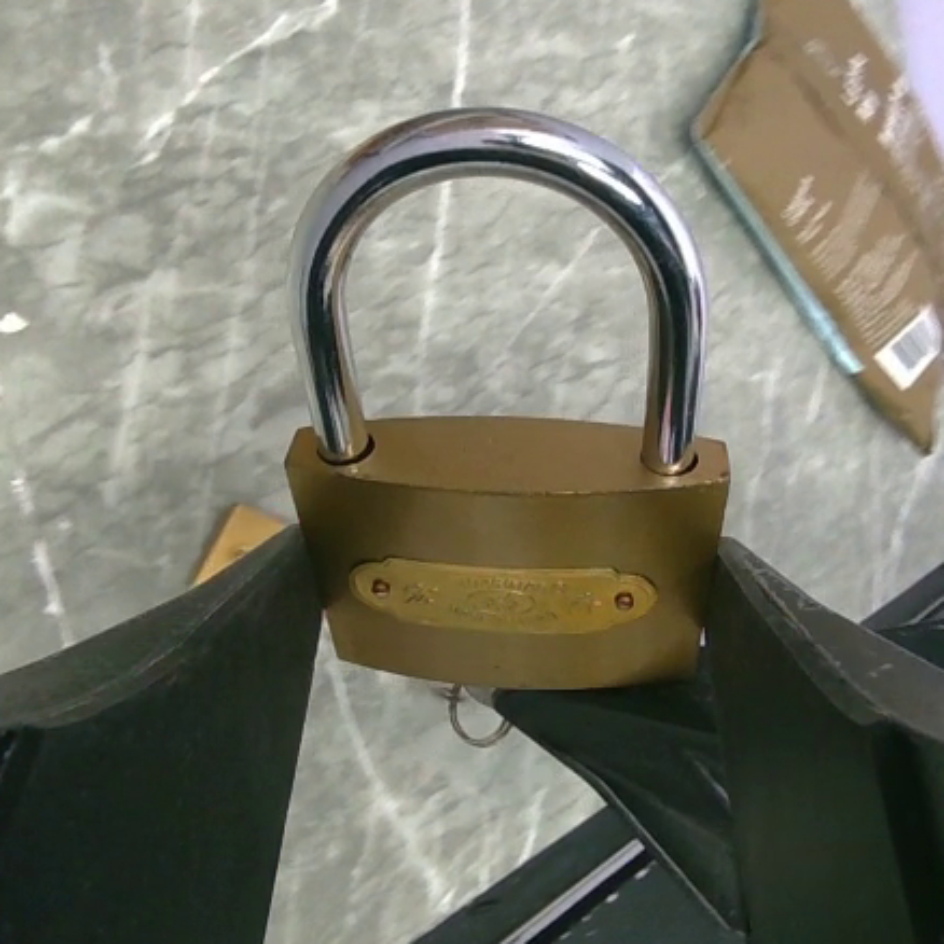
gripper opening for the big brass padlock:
5 cm
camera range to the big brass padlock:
13 cm
